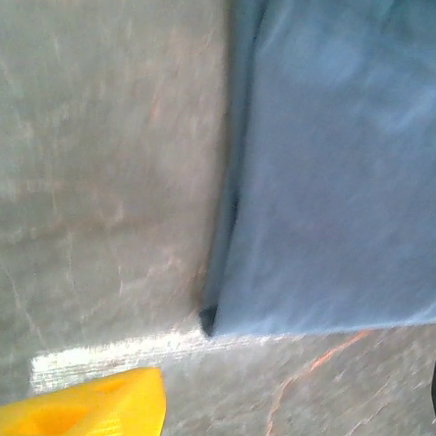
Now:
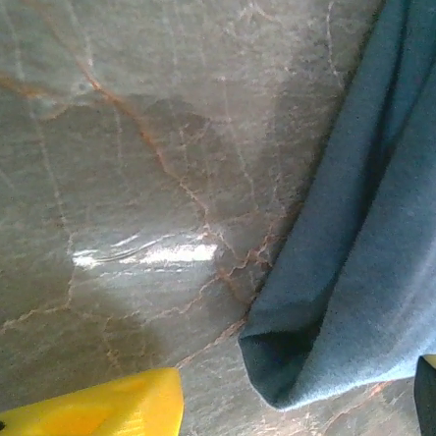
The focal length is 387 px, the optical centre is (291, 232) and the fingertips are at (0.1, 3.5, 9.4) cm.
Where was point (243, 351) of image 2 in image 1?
[200, 323]
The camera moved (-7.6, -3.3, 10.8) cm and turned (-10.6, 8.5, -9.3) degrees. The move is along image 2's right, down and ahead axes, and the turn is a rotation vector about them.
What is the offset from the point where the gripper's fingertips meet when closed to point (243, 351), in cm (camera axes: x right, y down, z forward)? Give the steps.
In image 1: (200, 323)
Lens distortion: small
Corrected for the turn = (200, 323) rotated by (10.6, -8.5, 9.3) degrees = (131, 232)
Parallax in y = 232 - 351 = -119 px
Pixels from centre = 232 - 232 = 0 px
Depth = (focal length * move down - pixels from centre * move ahead) / parallax = (387 * (-3.3) - 0 * 10.8) / (-119) = (-1277.1 - 0) / (-119) = -1277.1 / (-119) = 10.7 cm
Right of the camera = (x - centre x) * depth / focal length = (243 - 291) * 10.7 / 387 = -1.3 cm
Down from the camera = (y - centre y) * depth / focal length = (351 - 232) * 10.7 / 387 = 3.3 cm
Offset = (right, down, depth) - fingertips = (-1.3, 3.3, 10.7) - (0.1, 3.5, 9.4) = (-1.4, -0.2, 1.3) cm
Would closing now pinch that exact spot? maybe
